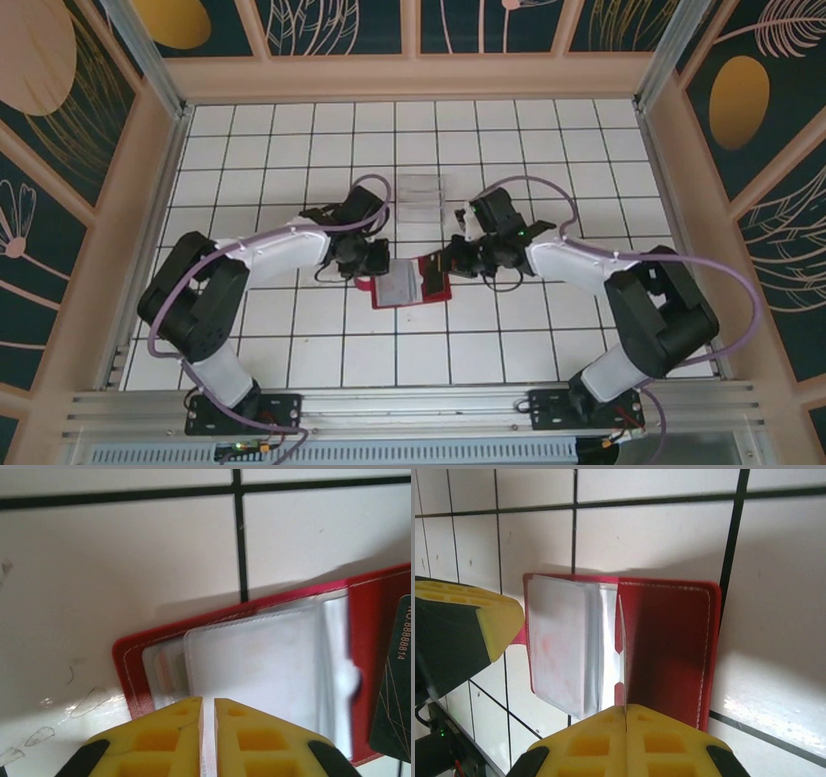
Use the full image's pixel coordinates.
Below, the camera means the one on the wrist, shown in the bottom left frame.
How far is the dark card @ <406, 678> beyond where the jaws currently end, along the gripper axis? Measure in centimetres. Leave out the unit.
2.9
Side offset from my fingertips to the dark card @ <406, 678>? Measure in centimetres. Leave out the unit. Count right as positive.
9.0
